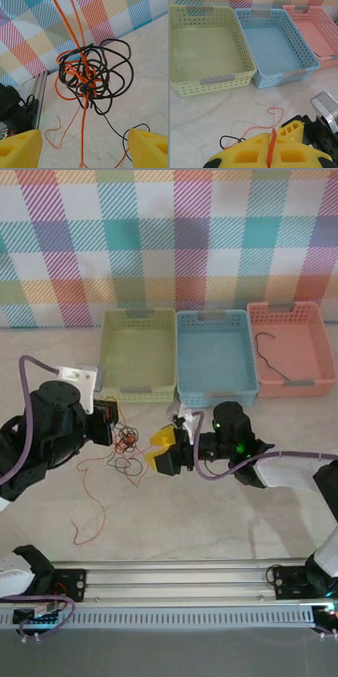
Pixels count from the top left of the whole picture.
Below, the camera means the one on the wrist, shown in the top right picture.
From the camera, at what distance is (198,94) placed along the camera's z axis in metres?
0.428

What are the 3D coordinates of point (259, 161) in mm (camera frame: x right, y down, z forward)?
(2, 32, 62)

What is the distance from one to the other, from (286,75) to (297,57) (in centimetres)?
17.2

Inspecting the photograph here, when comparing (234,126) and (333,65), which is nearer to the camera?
(234,126)

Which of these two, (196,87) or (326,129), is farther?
(196,87)

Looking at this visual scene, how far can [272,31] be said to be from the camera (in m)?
0.627

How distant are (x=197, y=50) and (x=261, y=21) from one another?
26.5 centimetres

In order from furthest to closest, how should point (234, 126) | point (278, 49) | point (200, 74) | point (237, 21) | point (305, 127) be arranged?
point (278, 49)
point (237, 21)
point (200, 74)
point (234, 126)
point (305, 127)

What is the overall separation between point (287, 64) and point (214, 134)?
0.334 m

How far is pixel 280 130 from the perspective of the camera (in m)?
0.252

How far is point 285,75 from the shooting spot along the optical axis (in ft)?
1.380

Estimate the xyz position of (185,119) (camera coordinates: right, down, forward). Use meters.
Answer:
(-0.168, 0.087, 0.391)

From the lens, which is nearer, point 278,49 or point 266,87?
point 266,87

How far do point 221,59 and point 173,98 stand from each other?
0.593 feet

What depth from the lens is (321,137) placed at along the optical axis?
22.8 centimetres

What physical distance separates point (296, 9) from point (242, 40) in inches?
12.96

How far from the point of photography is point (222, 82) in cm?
38.6

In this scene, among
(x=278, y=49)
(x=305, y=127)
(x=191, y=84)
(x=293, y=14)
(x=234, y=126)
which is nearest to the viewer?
(x=305, y=127)

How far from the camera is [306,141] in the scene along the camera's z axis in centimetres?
25.7

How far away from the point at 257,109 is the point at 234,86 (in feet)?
0.312

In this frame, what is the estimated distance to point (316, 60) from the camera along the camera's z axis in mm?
472

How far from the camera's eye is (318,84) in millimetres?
532

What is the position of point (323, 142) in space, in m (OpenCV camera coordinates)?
(0.106, 0.090, 0.226)
